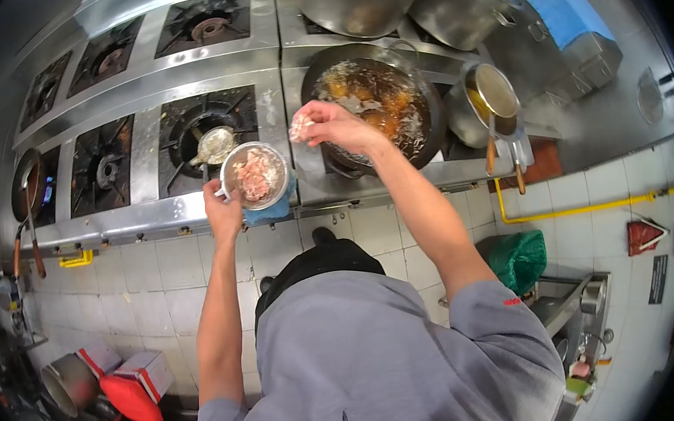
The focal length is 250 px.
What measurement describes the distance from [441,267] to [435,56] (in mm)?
747

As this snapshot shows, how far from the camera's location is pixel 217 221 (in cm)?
43.2

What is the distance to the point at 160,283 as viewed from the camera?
44.02 inches

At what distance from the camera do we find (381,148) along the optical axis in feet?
1.256

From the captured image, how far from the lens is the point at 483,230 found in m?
1.608

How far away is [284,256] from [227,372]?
39.06 inches

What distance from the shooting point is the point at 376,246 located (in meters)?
1.476

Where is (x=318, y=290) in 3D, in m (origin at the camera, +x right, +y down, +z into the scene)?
(-0.031, 0.134, 0.399)

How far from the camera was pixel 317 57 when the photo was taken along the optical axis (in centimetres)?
55.0

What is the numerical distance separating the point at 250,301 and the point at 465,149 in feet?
4.238

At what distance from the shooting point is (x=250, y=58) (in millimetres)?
666

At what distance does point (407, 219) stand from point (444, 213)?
6.5 cm

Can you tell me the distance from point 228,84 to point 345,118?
46.0 cm

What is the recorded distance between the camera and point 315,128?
15.47 inches

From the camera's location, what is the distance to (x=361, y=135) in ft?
1.263

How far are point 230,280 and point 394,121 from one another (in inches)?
21.54

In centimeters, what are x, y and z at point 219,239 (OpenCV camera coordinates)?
(-21.7, 5.5, 42.0)

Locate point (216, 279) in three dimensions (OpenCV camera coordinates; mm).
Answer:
(-210, 123, 386)
